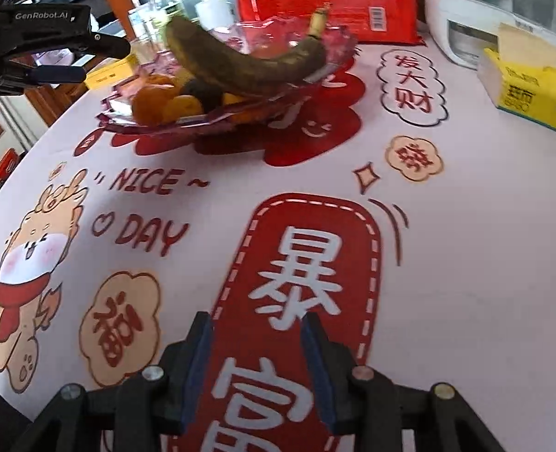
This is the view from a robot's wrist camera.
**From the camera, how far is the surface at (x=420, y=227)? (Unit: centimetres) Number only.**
17.4

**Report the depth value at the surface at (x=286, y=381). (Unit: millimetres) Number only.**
134

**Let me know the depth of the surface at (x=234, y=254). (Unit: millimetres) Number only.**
187

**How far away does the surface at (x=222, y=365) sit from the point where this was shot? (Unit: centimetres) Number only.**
14.4

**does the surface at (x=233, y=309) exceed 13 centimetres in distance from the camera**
yep

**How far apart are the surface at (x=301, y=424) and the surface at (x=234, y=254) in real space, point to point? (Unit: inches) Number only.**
4.5

